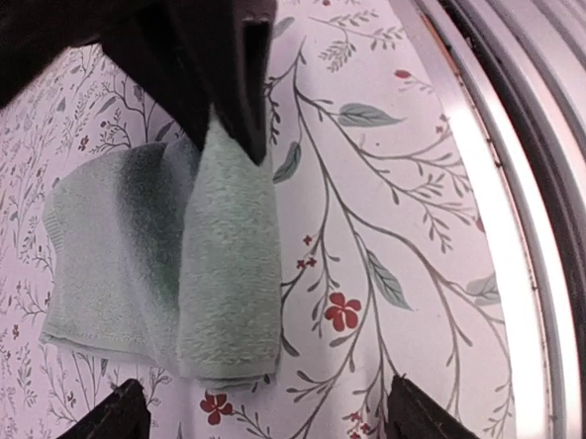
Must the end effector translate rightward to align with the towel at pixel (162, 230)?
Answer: no
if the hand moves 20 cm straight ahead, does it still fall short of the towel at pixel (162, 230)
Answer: no
